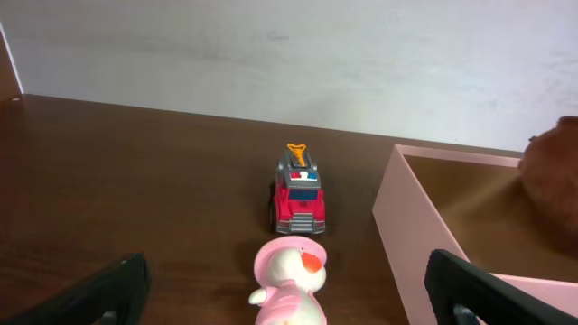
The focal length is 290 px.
Prompt: From the wrist camera view, is the brown plush animal near <548, 163> on the gripper's left side?
A. No
B. Yes
Response: A. No

Prompt: Relative to my fingertips, how far to the side is the toy truck near <298, 204>?
Response: right: 1.0 centimetres

Prompt: Ignoring left-right and up-down, how far ahead of the fingers along the gripper's pointing direction is the pale toy near <292, 256>?
A. 17.2 centimetres
B. 12.0 centimetres
Response: B. 12.0 centimetres

Prompt: How far ahead along the tool axis is the brown plush animal near <548, 163> from the TCP?
A. 10.6 centimetres
B. 18.2 centimetres
C. 31.2 centimetres
Response: B. 18.2 centimetres

Prompt: What left-right shift would put the TCP in line with the pale toy near <292, 256>?
Response: right: 0.3 centimetres

Prompt: Is the toy truck near <298, 204> beyond where the jaws end up after a 10 centimetres advance along their pointing direction?
A. No
B. Yes
Response: B. Yes

